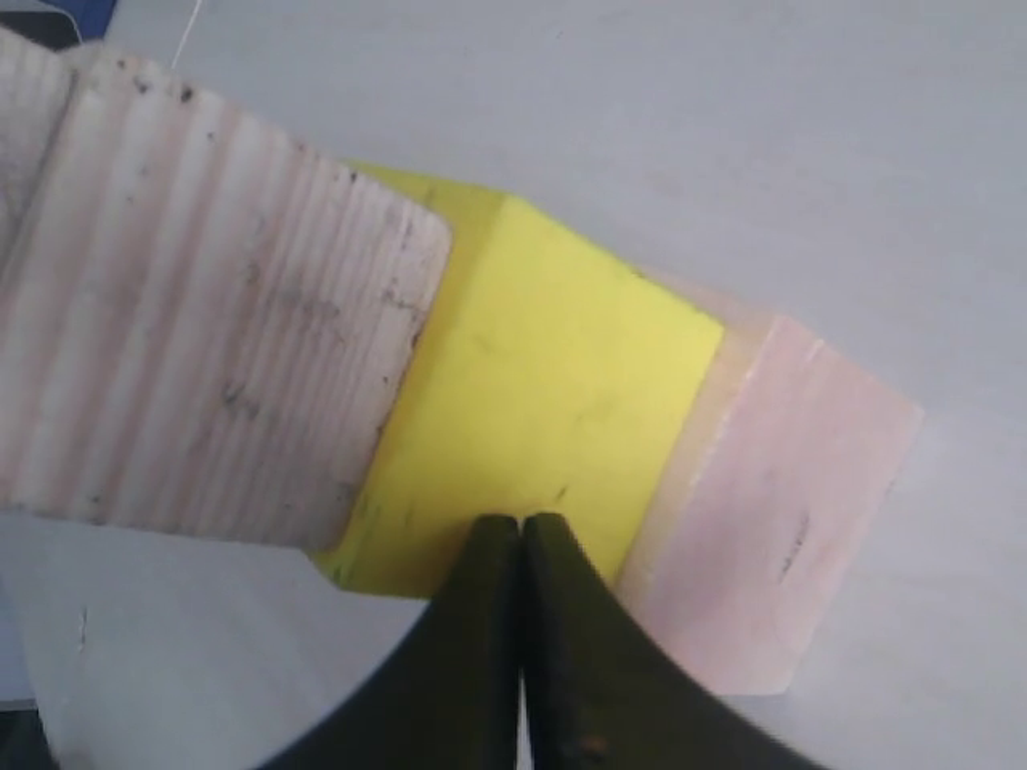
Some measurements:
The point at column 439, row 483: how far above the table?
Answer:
0.134 meters.
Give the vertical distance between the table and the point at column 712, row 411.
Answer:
0.087 meters.
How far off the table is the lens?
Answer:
0.210 meters.
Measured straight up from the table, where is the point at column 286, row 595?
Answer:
0.000 meters.
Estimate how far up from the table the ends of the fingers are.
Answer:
0.118 meters.
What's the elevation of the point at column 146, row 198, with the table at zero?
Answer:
0.183 meters.
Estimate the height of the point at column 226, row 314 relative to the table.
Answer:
0.170 meters.
